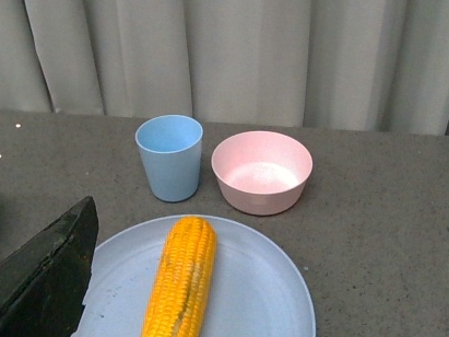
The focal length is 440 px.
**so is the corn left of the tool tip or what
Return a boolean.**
True

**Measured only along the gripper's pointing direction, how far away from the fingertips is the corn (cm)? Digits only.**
14.1

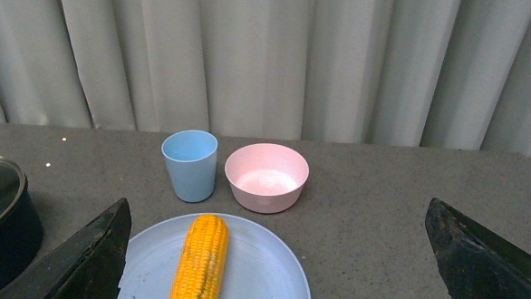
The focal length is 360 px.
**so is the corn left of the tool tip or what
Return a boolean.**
True

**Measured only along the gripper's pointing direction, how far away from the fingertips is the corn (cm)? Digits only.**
14.2

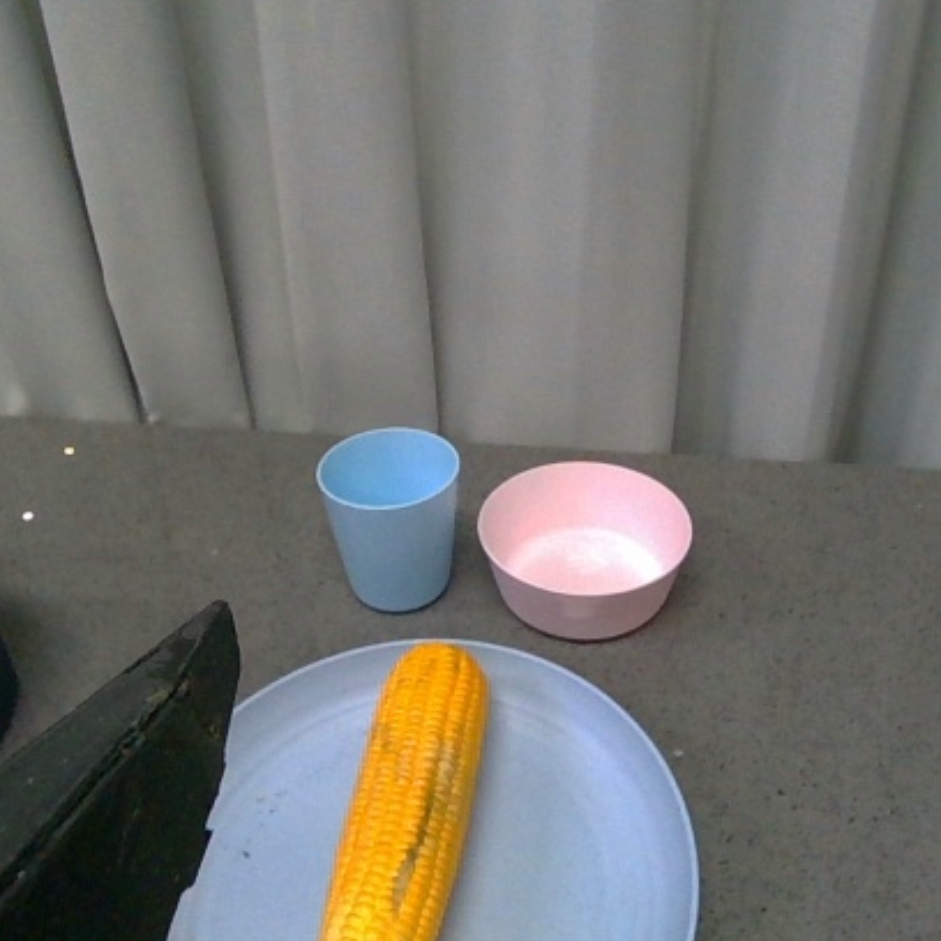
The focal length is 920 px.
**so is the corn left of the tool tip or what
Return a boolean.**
True

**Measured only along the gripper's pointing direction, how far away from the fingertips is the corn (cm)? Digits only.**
13.2

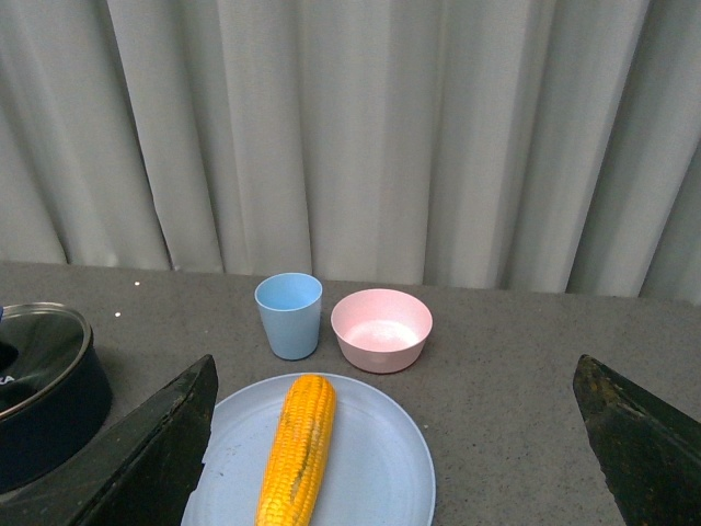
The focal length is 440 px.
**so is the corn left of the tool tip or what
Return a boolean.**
True

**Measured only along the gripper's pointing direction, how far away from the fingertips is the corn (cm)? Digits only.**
14.1

